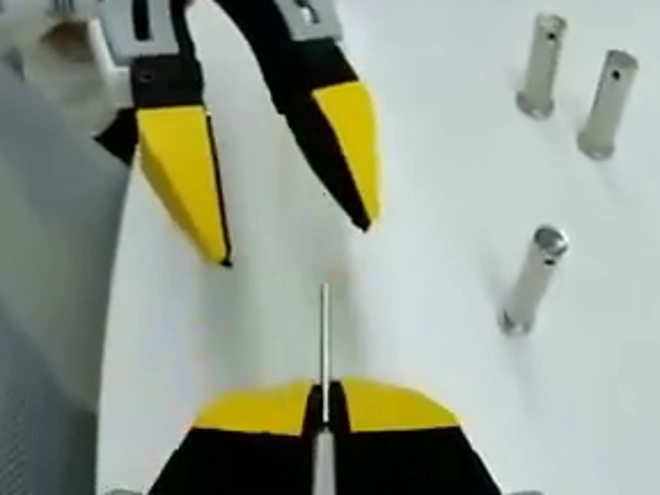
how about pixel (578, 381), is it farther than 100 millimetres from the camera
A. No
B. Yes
B. Yes
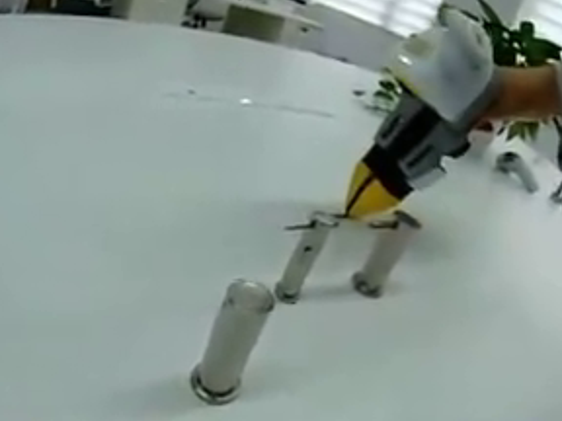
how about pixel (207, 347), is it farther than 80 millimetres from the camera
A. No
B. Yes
B. Yes
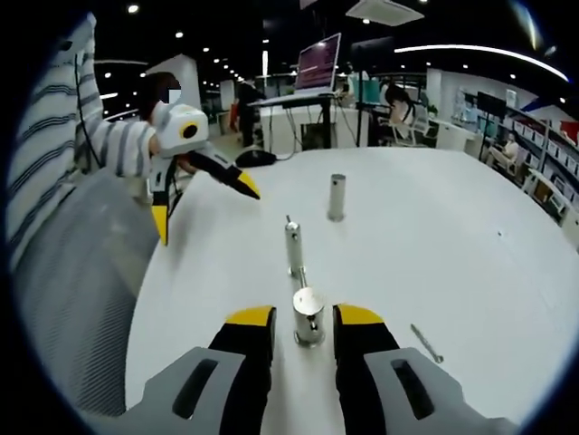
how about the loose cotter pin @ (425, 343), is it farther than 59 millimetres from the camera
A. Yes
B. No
A. Yes
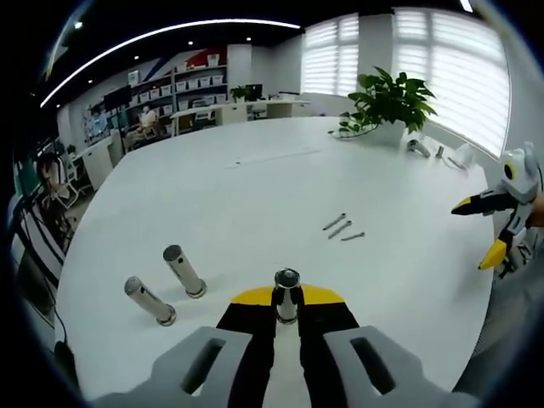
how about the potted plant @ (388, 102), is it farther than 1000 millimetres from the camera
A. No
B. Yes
A. No
